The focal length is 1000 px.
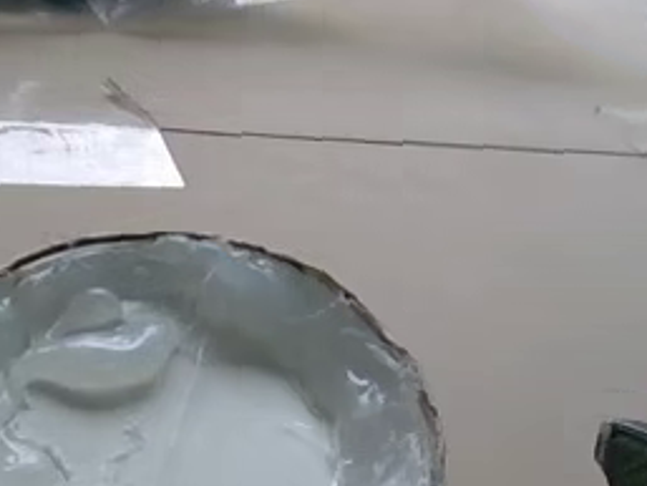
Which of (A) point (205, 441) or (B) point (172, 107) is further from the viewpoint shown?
(B) point (172, 107)

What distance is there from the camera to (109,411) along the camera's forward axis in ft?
0.292

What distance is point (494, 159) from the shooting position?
335mm

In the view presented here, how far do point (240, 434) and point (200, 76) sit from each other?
0.260 metres

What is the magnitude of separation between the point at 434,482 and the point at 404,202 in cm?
21.6

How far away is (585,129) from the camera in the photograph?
0.372m

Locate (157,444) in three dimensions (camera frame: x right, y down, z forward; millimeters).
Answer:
(-15, 18, 87)

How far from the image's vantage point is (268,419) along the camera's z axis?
0.307 ft

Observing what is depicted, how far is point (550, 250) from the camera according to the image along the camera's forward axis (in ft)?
0.971

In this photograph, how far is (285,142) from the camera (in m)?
0.314

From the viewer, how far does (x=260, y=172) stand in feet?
0.969

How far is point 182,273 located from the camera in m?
0.104

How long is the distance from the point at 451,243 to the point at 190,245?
0.188 m

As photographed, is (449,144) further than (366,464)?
Yes

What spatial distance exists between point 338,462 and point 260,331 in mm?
18

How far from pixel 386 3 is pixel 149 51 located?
120mm

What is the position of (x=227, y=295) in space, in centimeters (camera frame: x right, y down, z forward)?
(-1.0, 0.6, 10.3)

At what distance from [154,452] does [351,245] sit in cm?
18.9

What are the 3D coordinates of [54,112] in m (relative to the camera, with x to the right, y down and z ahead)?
(-0.082, -0.040, 0.298)

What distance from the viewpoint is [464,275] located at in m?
0.275
